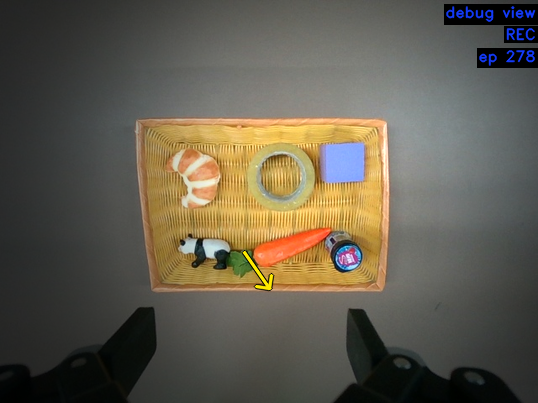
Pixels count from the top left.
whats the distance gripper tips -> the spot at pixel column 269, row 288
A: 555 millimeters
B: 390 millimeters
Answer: B: 390 millimeters
